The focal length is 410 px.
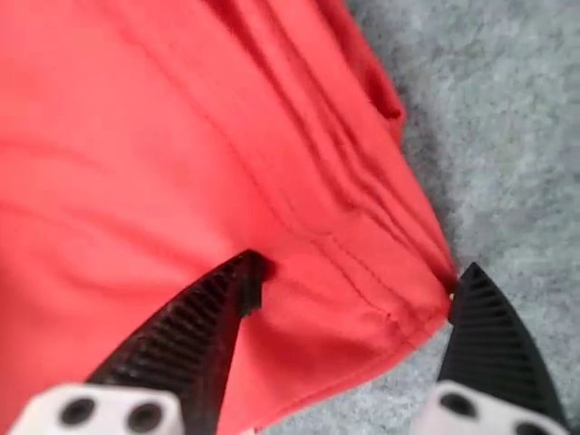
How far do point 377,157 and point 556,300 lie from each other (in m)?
0.074

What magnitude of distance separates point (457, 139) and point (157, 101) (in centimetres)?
7.6

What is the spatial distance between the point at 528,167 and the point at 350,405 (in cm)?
9.7

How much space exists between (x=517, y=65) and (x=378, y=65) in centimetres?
3.4

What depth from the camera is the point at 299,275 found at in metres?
0.117

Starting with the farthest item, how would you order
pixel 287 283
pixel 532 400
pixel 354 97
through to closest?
1. pixel 287 283
2. pixel 354 97
3. pixel 532 400

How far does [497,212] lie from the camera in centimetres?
11.3

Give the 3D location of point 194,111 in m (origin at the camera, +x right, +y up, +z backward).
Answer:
(-0.022, 0.025, -0.101)

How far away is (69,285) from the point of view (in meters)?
0.126

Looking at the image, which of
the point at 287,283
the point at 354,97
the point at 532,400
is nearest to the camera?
the point at 532,400

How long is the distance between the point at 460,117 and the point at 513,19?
24 millimetres

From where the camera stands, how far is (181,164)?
0.351ft

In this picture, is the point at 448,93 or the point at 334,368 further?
the point at 334,368

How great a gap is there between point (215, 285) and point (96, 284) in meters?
0.043

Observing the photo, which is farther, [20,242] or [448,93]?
[20,242]

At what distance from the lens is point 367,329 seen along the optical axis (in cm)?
11.9

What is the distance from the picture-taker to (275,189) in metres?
0.107

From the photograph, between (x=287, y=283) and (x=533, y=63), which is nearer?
(x=533, y=63)

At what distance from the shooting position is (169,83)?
98 millimetres

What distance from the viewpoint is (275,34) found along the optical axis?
0.301 feet

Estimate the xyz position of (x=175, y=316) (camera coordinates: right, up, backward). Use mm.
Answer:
(-25, -24, -95)

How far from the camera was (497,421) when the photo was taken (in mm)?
67

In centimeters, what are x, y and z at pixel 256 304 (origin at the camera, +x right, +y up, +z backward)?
(-0.8, -2.7, -11.8)
